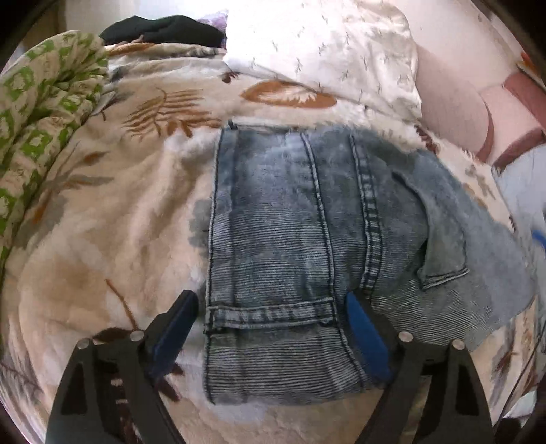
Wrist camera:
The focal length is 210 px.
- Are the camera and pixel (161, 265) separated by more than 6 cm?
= Yes.
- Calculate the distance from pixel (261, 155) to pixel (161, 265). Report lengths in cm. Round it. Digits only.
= 10
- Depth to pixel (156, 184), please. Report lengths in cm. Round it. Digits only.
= 14
